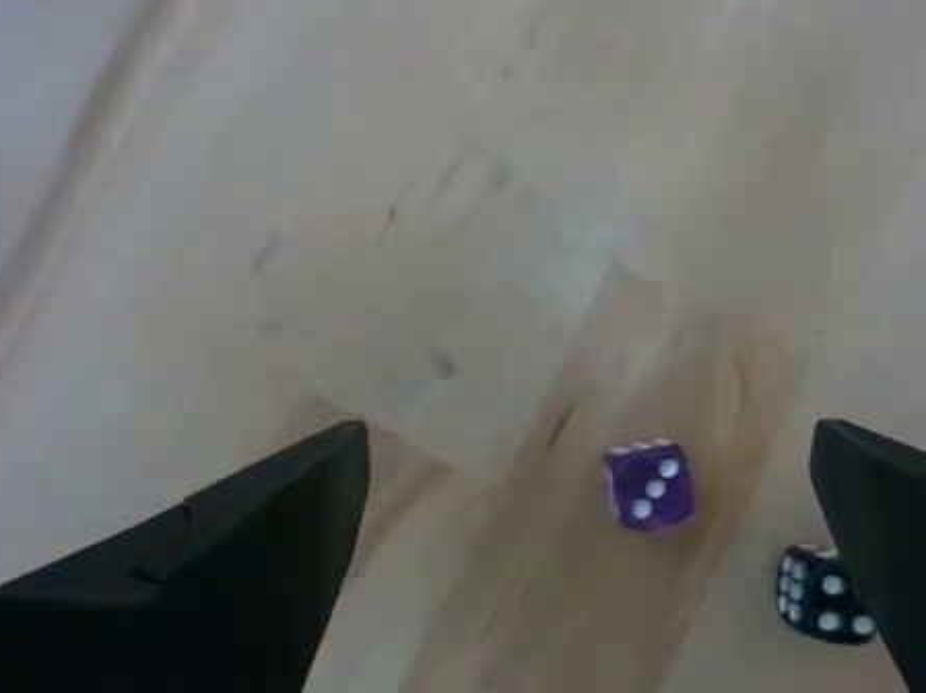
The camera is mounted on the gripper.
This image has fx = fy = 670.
> Approaching the small black die at pixel [821, 609] to sweep it over to the tiny purple die at pixel [646, 467]: come at it from the left or right, in camera terms?
right
> Which way would a fan aimed from the tiny purple die at pixel [646, 467] at the small black die at pixel [821, 609] push the air, left or right as seen by the camera?
right
